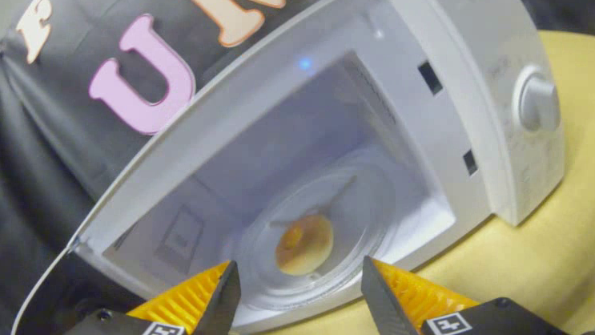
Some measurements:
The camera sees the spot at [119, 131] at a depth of 537 mm.
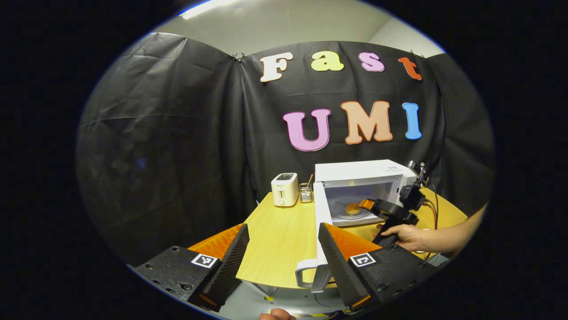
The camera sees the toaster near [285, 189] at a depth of 728 mm.
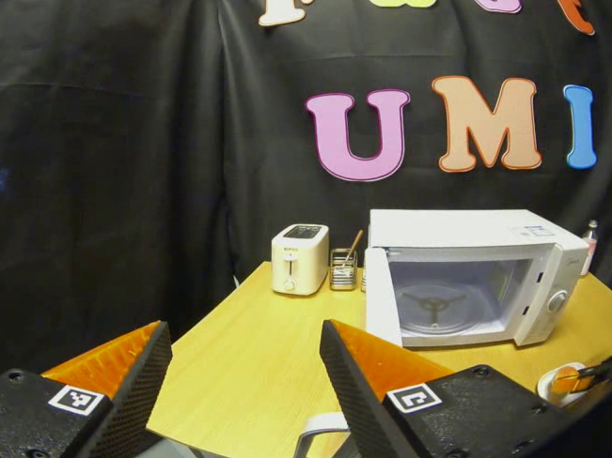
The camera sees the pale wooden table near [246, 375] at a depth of 463 mm.
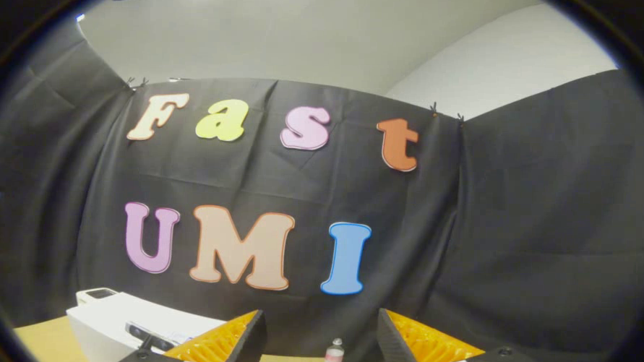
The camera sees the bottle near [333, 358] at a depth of 525 mm.
